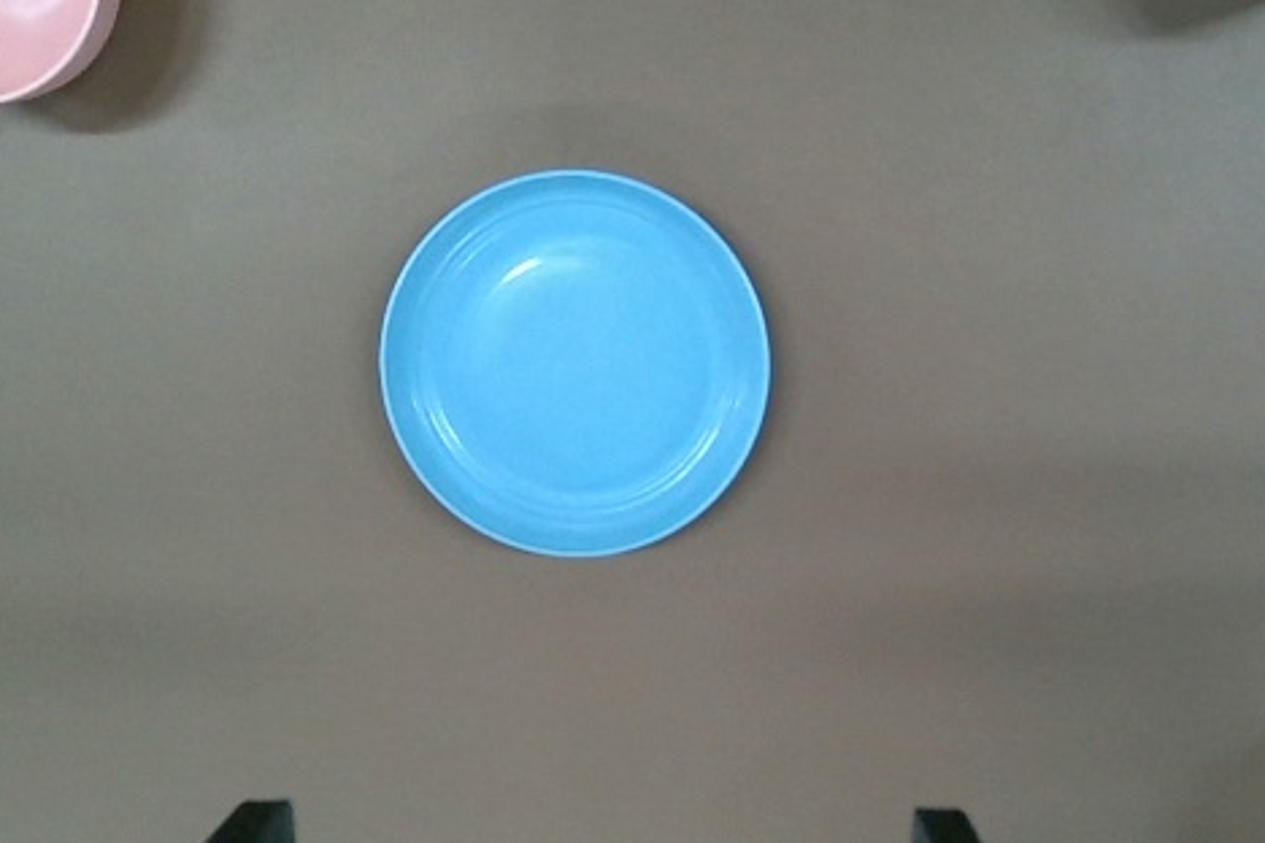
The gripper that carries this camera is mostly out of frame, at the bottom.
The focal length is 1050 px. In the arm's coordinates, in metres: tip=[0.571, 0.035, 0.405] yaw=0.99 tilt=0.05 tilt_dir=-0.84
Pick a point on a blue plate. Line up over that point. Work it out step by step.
Blue plate: at (577, 355)
Spot straight below the gripper: (664, 442)
Gap right in the picture ≈ -0.045 m
Gap up in the picture ≈ 0.047 m
Picture right, in the arm's axes = (cos(yaw), sin(yaw)) = (cos(0.99), sin(0.99)) = (0.549, 0.836)
Picture up, in the arm's axes = (-sin(yaw), cos(yaw)) = (-0.836, 0.549)
Move = gap right × picture right + gap up × picture up = -0.045 × (0.549, 0.836) + 0.047 × (-0.836, 0.549) = (-0.064, -0.012) m
Target = tip + move = (0.571, 0.035) + (-0.064, -0.012) = (0.507, 0.023) m
Length of the move = √((-0.064)² + (-0.012)²) = 0.065 m
Lined up before the move (within 0.02 m)? 0.065 ≥ 0.02, so no
